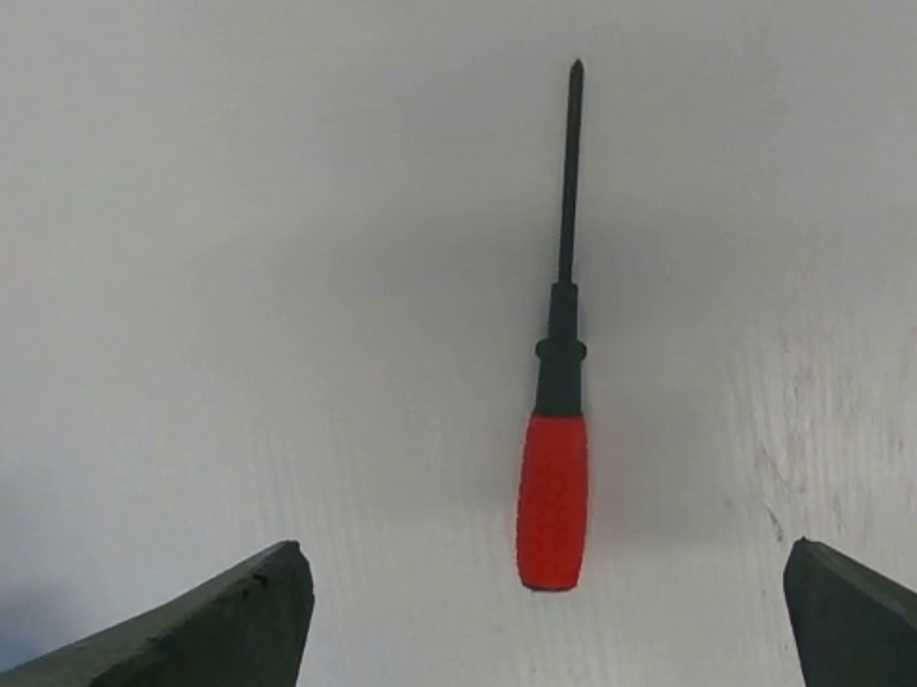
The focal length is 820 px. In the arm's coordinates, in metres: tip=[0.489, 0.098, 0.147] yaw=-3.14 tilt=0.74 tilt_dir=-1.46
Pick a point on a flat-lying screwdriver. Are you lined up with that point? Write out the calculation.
Flat-lying screwdriver: at (553, 501)
Spot straight below the gripper: (589, 458)
Gap right in the image ≈ -0.011 m
Gap up in the image ≈ -0.013 m
Image right, in the arm's axes = (cos(yaw), sin(yaw)) = (cos(-3.14), sin(-3.14)) = (-1.000, -0.002)
Image up, in the arm's axes = (-sin(yaw), cos(yaw)) = (0.002, -1.000)
Move = gap right · image right + gap up · image up = -0.011 · (-1.000, -0.002) + (-0.013) · (0.002, -1.000) = (0.011, 0.013) m
New position = tip + move = (0.489, 0.098) + (0.011, 0.013) = (0.500, 0.111) m
Distance to move = √(0.011² + 0.013²) = 0.017 m
Lined up (within 0.02 m)? 0.017 < 0.02, so yes
